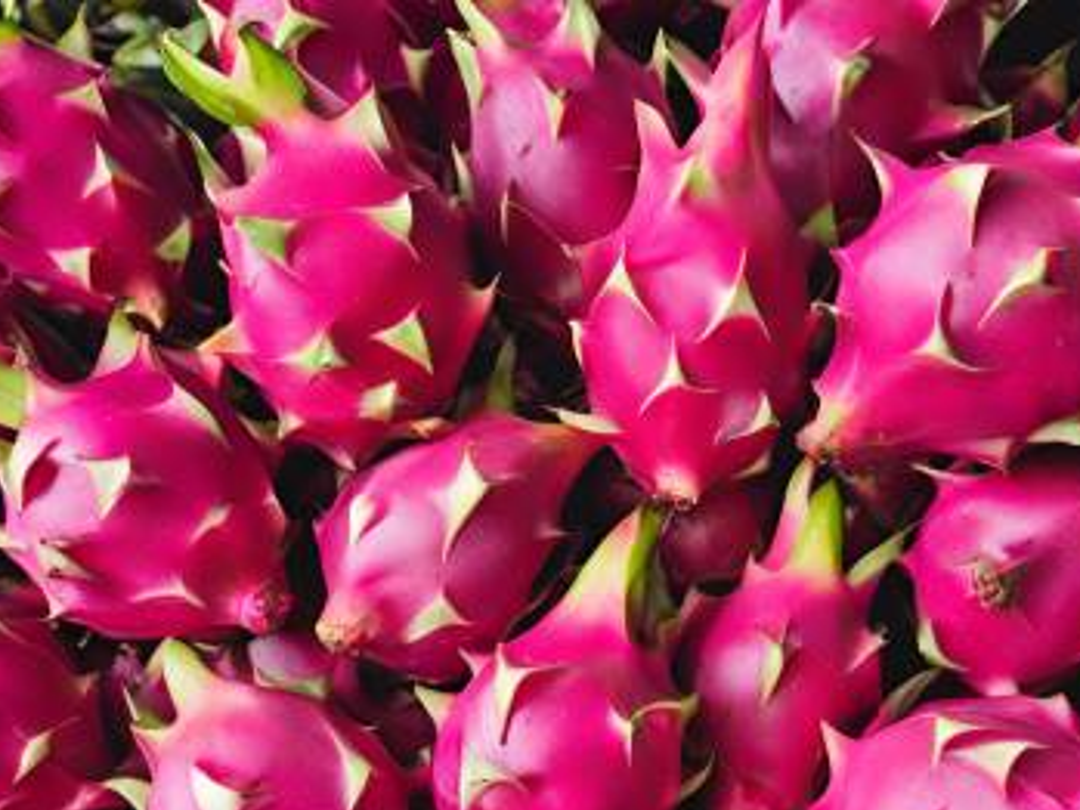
Is the pink dragon fruit at 700,301 more than 0.05 m wide, edge to edge?
(A) Yes (B) No
(A)

how long is the pink dragon fruit at 700,301 actually, not in the image
(A) 0.30 m (B) 0.21 m (C) 0.14 m
(C)

What depth does the camera see the pink dragon fruit at 700,301 at?
(A) 0.72 m (B) 0.40 m
(A)

